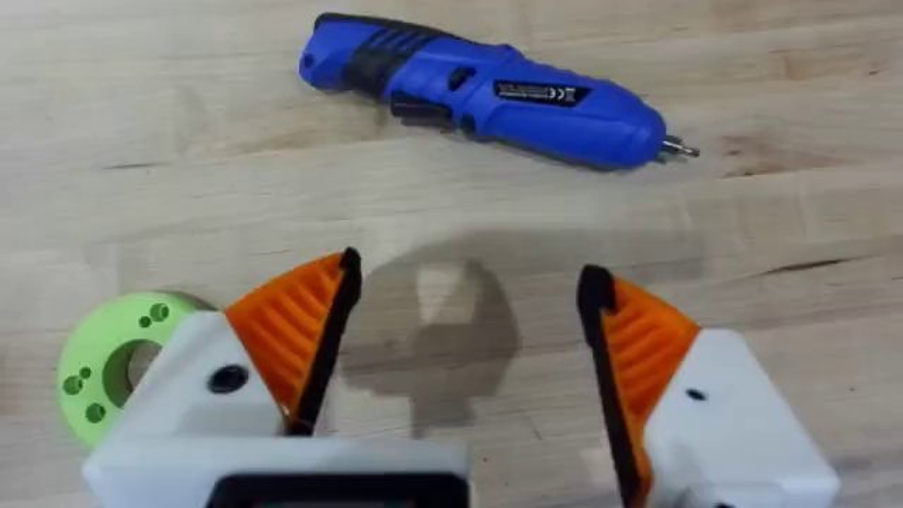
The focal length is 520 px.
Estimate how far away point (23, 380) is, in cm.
29.1
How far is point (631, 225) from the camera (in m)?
0.307
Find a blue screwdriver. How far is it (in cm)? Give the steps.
Position in the image: (486, 96)
Edge pixels: (305, 48), (670, 136)
Span in pixels = sqrt((670 - 305)^2 + (136 - 48)^2) = 375 px
Actual span: about 20.4 cm
Depth = focal length * actual span / span in pixels = 520 * 20.4 / 375 = 28.3 cm
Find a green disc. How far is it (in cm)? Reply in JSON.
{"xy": [109, 370], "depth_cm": 27.6}
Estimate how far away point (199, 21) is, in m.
0.317
